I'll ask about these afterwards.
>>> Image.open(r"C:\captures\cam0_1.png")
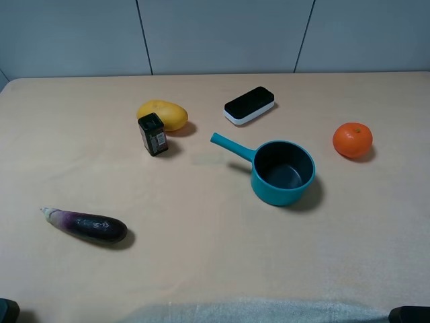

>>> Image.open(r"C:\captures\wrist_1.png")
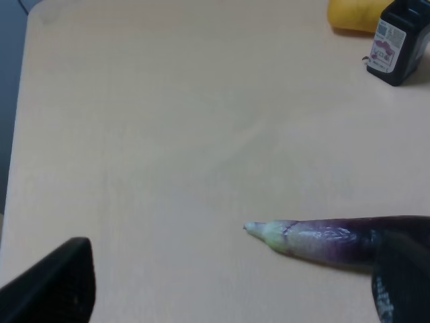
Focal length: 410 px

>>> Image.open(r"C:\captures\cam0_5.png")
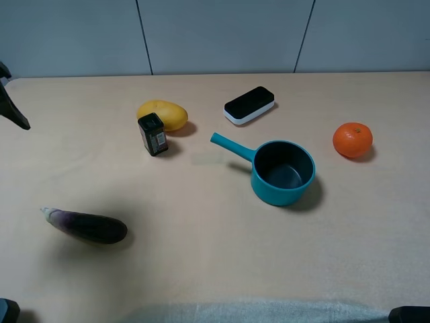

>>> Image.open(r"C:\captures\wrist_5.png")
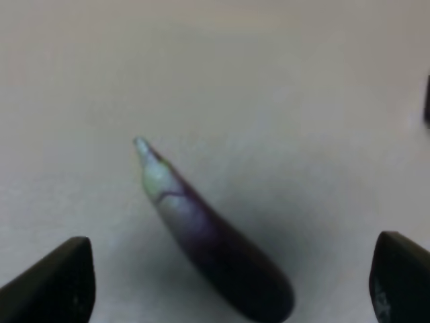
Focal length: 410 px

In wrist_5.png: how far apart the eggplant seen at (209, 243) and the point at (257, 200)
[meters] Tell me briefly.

Straight line: 0.040 m.

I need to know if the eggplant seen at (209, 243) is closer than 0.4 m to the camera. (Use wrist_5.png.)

yes

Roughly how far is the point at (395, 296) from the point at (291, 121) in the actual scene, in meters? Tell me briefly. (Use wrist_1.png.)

About 0.320 m, straight-line.

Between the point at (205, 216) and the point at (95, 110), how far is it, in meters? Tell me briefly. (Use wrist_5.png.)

Roughly 0.088 m in a straight line.

